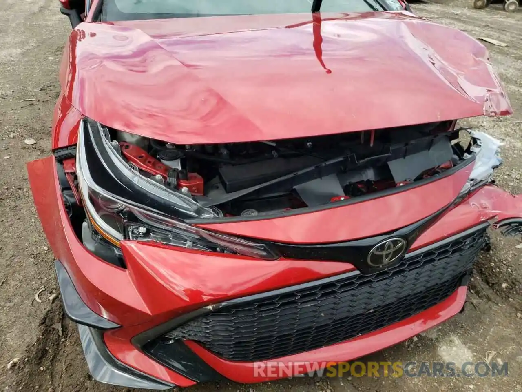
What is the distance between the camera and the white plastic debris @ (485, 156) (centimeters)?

200.2

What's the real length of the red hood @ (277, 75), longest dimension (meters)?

1.348

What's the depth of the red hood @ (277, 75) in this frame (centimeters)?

172.6

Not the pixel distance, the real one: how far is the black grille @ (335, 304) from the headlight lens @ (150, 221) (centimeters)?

59.3

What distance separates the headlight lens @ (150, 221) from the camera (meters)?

1.604

